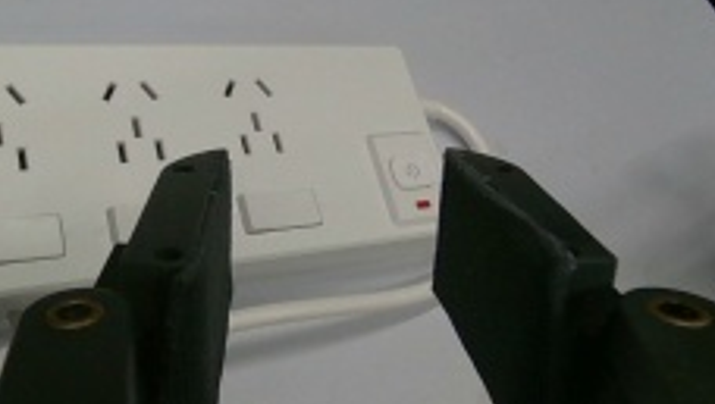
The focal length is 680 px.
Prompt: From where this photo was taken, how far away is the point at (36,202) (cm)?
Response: 19.6 cm

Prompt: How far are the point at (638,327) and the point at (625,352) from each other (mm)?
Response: 3 mm

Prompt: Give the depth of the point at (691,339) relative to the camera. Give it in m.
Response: 0.075 m

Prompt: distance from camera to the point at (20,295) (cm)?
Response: 18.6 cm

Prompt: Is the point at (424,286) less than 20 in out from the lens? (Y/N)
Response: Y

